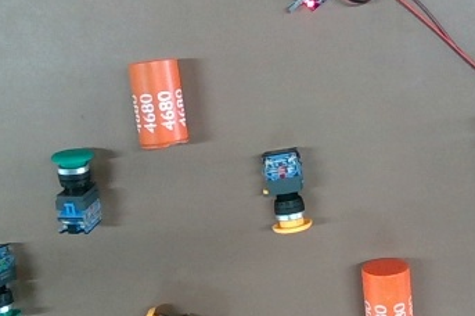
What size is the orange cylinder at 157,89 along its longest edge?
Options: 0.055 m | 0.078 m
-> 0.078 m
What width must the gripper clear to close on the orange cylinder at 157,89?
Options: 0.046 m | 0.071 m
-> 0.046 m
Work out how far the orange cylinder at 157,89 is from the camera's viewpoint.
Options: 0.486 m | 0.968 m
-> 0.486 m
